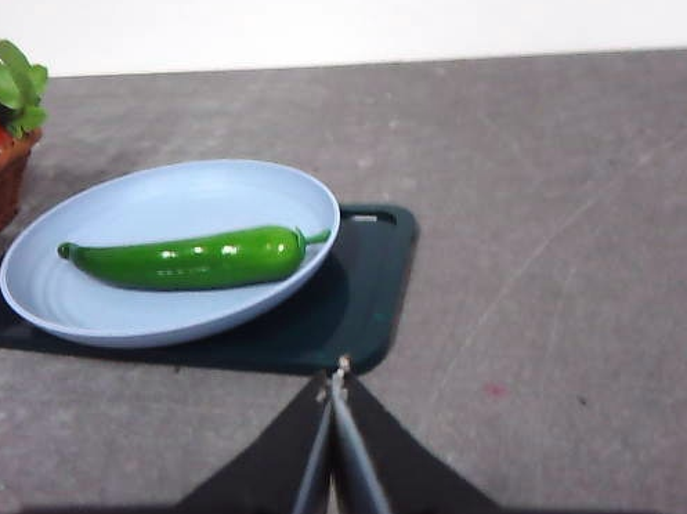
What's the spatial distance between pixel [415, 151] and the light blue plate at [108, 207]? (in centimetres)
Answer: about 24.3 cm
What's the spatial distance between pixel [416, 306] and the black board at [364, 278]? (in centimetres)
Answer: about 3.9 cm
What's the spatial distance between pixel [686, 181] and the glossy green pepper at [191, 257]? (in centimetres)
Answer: about 33.1 cm
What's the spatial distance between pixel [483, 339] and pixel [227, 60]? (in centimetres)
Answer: about 55.8 cm
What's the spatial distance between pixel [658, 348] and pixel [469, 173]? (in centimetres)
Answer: about 21.0 cm
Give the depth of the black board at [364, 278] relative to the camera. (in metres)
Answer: about 0.367 m
